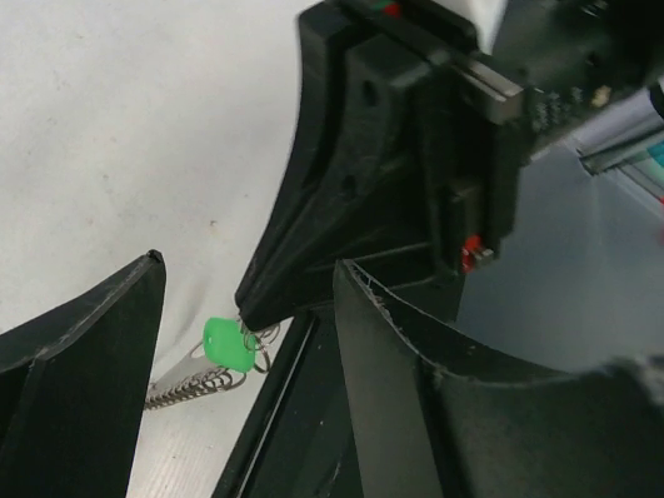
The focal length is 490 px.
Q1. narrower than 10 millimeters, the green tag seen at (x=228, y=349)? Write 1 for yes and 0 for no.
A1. 0

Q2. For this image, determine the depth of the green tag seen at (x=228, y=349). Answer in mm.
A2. 211

